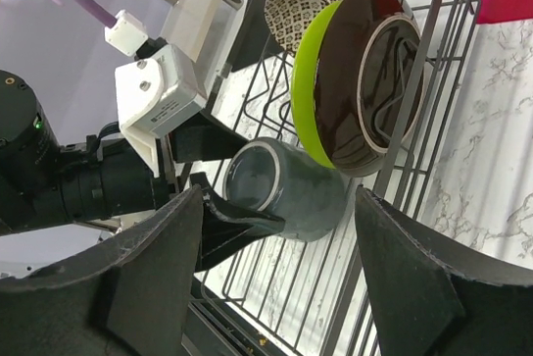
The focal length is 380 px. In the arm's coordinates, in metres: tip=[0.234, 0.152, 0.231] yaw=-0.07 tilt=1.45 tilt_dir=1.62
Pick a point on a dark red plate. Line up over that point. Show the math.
Dark red plate: pixel (363, 74)
Spot straight below the gripper: (484, 277)
Error right in the image ≈ -0.008 m
Error up in the image ≈ 0.128 m
Image right, in the arm's axes = (cos(yaw), sin(yaw)) = (cos(-0.07), sin(-0.07)) = (0.998, -0.070)
Image up, in the arm's axes = (-sin(yaw), cos(yaw)) = (0.070, 0.998)
Move = error right · image right + error up · image up = -0.008 · (0.998, -0.070) + 0.128 · (0.070, 0.998) = (0.001, 0.128) m
Target = tip + move = (0.234, 0.152) + (0.001, 0.128) = (0.235, 0.280) m
Length of the move = √(0.001² + 0.128²) = 0.128 m
Already lined up (within 0.02 m)? 0.128 ≥ 0.02, so no
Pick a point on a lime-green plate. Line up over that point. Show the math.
Lime-green plate: pixel (311, 92)
Spot straight below the gripper: (484, 277)
Error right in the image ≈ -0.049 m
Error up in the image ≈ 0.126 m
Image right, in the arm's axes = (cos(yaw), sin(yaw)) = (cos(-0.07), sin(-0.07)) = (0.998, -0.070)
Image up, in the arm's axes = (-sin(yaw), cos(yaw)) = (0.070, 0.998)
Move = error right · image right + error up · image up = -0.049 · (0.998, -0.070) + 0.126 · (0.070, 0.998) = (-0.040, 0.129) m
Target = tip + move = (0.234, 0.152) + (-0.040, 0.129) = (0.194, 0.281) m
Length of the move = √((-0.040)² + 0.129²) = 0.135 m
Already lined up (within 0.02 m)? 0.135 ≥ 0.02, so no
